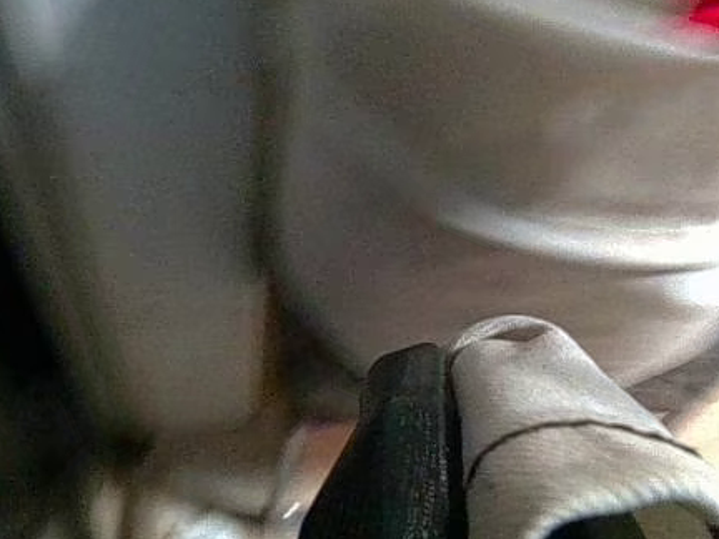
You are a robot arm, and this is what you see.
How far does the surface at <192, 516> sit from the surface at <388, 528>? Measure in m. approximately 0.858 m
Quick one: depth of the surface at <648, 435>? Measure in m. approximately 0.064 m
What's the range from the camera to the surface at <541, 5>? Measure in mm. approximately 254 mm
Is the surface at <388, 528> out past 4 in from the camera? no
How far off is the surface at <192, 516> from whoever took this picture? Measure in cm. approximately 83.8 cm
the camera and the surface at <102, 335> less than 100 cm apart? yes
